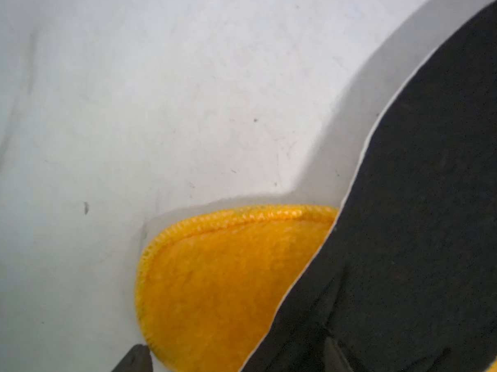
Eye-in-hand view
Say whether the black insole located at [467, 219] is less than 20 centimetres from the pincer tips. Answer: Yes.
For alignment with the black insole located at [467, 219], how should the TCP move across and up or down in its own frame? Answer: Right by 7.5 centimetres; up by 4.3 centimetres.
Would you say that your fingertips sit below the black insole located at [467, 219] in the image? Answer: Yes.
